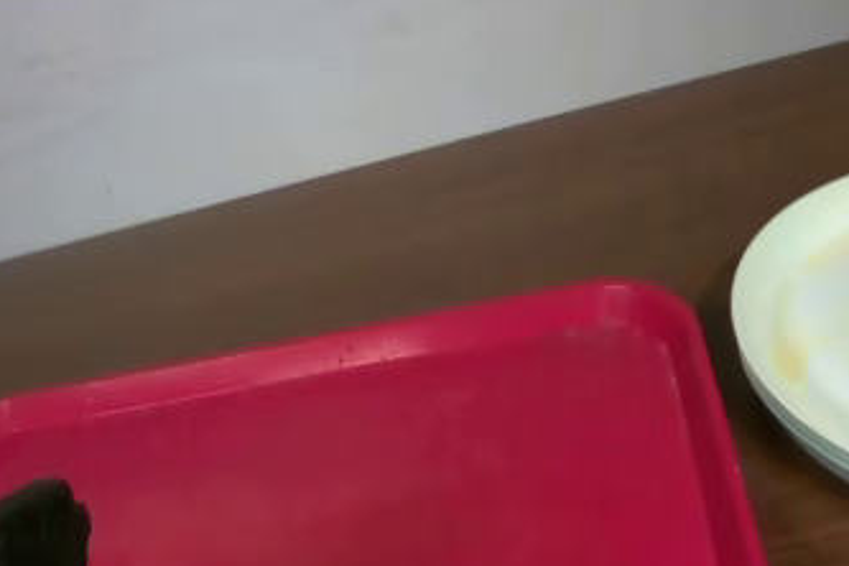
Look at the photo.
- How far off is the tray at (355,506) from whoever took this picture (cm)? Use a full sentence.
- The distance between the camera and the tray comes out to 33.6 centimetres.
- what sideways move puts the gripper in line with the tray (cm)? Use a full sentence.
- The sideways correction needed to align the end effector with the tray is 5.0 centimetres left.
